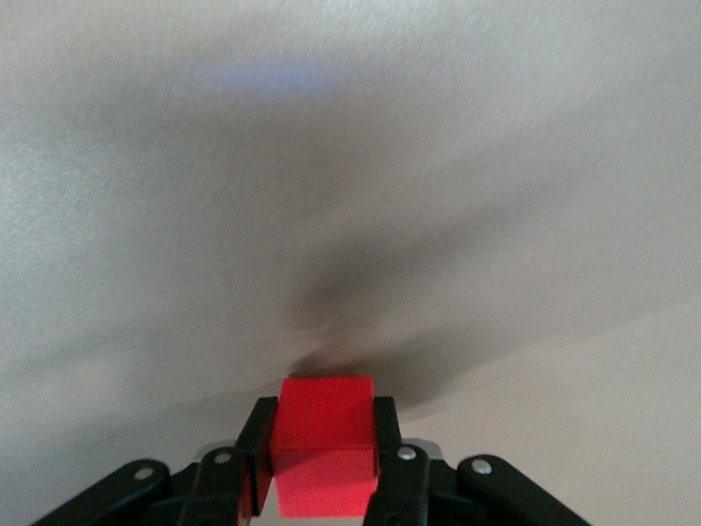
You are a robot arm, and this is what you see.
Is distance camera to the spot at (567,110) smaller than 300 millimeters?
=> yes
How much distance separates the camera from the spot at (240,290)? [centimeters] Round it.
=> 15 centimeters
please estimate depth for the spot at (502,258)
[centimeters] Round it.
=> 15 centimeters
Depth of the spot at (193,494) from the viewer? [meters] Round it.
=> 0.10 meters
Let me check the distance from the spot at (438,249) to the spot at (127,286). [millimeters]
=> 110 millimeters
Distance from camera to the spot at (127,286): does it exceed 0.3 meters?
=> no
